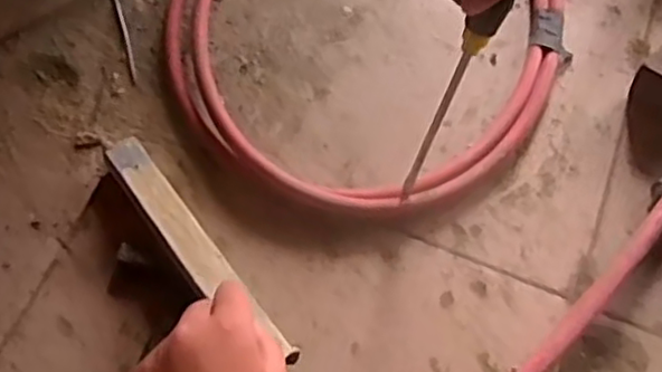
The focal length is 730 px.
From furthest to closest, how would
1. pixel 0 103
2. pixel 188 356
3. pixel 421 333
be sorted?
pixel 0 103, pixel 421 333, pixel 188 356

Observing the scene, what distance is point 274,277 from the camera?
585 millimetres

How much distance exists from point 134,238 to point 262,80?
18.2 centimetres

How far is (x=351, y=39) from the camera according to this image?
2.223ft

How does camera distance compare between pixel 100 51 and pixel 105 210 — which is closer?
pixel 105 210

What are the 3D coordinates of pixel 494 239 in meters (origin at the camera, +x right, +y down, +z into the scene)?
(0.136, 0.044, 0.605)

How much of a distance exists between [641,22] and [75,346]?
0.584m

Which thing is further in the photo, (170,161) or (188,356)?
(170,161)

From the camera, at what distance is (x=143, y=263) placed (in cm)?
57.0

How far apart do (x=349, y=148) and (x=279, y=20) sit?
0.149 metres

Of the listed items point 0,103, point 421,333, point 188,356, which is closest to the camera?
point 188,356

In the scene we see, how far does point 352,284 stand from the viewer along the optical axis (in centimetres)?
58.7

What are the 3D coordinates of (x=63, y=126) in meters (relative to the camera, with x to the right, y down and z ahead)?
(-0.234, -0.052, 0.632)

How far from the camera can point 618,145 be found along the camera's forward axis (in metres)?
0.640

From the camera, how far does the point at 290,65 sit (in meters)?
0.661

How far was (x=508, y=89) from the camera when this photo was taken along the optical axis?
0.665 metres

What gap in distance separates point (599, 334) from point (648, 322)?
4.2cm

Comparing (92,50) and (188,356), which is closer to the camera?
(188,356)

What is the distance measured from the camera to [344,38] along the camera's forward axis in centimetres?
67.7

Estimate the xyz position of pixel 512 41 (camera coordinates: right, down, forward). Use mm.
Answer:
(172, -137, 682)

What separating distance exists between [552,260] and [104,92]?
0.413m

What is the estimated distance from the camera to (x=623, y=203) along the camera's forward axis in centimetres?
62.0

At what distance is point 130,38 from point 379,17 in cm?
23.6
